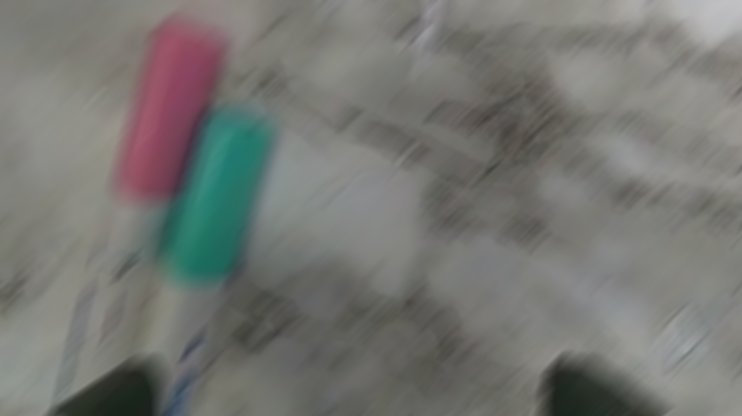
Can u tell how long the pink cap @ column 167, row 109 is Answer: 0.031 metres
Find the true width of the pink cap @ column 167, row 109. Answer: 0.012 metres
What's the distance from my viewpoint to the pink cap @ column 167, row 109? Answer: 0.151 metres
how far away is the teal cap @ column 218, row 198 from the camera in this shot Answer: 0.157 metres
